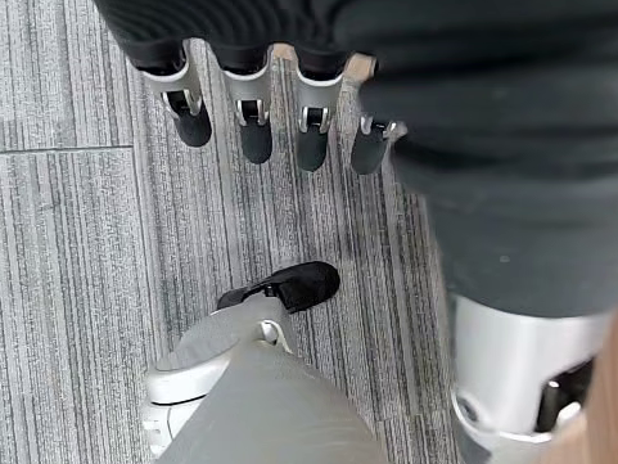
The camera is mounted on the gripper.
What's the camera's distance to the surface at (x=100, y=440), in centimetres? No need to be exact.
Roughly 51cm
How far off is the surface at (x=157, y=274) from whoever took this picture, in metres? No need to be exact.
Roughly 0.55m
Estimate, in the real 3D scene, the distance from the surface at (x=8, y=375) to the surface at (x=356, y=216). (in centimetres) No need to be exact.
Roughly 53cm
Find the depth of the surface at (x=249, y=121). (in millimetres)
Roughly 176mm
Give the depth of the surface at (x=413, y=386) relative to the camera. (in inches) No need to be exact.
Roughly 24in
